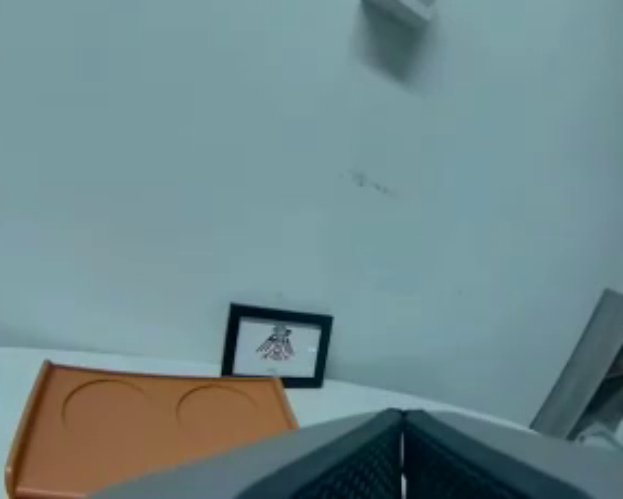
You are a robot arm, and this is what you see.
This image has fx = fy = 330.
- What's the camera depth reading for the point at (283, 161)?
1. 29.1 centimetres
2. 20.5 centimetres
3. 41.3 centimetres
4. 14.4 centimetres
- 3
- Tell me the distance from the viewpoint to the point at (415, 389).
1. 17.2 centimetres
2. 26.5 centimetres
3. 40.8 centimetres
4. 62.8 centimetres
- 4
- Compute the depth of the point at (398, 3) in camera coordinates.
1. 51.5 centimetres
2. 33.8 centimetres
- 2
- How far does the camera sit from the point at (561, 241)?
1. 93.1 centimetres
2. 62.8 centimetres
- 2
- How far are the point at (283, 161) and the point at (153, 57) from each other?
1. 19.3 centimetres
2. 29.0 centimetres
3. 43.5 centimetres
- 1
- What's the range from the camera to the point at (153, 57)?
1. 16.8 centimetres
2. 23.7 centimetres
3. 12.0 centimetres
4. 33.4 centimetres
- 4
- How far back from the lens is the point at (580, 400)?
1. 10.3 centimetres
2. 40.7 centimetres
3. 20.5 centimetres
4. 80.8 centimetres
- 4
